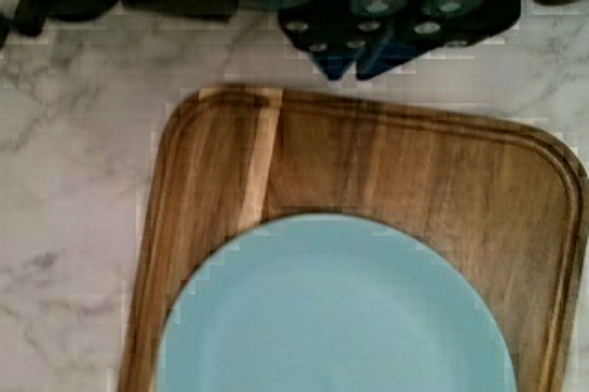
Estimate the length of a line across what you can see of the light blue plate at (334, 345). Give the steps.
Actual span: about 23.3 cm
Edge pixels: (166, 328), (497, 328)
Span in pixels = 497 - 166 = 331 px
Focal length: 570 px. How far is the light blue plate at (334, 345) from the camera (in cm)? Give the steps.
Depth = focal length * actual span / span in pixels = 570 * 23.3 / 331 = 40.1 cm
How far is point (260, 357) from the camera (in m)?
0.428
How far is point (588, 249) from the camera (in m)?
0.406
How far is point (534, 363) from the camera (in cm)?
40.0
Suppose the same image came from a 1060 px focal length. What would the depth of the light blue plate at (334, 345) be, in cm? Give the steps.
Depth = focal length * actual span / span in pixels = 1060 * 23.3 / 331 = 74.6 cm
